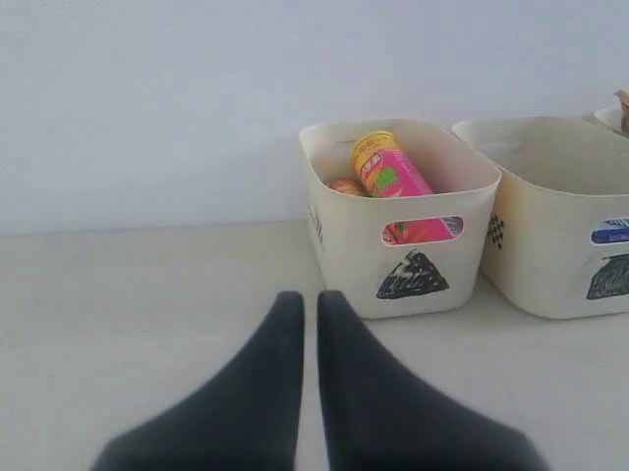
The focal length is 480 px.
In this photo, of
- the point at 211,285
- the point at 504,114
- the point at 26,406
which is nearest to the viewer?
the point at 26,406

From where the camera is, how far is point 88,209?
675mm

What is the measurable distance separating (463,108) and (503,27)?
0.109m

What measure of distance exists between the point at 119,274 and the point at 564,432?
487mm

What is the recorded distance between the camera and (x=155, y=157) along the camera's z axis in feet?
2.132

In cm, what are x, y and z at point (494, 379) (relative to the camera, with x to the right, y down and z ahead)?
(15.9, 14.5, 42.7)

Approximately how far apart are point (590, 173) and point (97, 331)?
1.955 feet

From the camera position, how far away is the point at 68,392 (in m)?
0.425

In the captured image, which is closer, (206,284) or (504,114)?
(206,284)

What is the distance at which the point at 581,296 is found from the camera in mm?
482

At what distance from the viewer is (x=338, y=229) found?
0.462m

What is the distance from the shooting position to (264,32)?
0.591m

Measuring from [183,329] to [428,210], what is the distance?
27.2 cm

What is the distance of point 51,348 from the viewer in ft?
1.553

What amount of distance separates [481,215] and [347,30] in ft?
0.954

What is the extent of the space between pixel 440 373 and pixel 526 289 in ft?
0.442

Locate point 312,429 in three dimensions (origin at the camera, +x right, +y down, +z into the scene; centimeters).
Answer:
(-0.1, 16.6, 37.5)

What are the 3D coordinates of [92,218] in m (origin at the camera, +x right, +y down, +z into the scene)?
(-0.308, 0.007, 0.682)

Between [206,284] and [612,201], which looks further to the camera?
[206,284]

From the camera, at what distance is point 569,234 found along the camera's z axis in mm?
447

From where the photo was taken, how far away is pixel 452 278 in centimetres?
49.0

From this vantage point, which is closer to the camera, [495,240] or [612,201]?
[612,201]

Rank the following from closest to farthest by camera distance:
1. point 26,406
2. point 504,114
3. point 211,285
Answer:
1. point 26,406
2. point 211,285
3. point 504,114
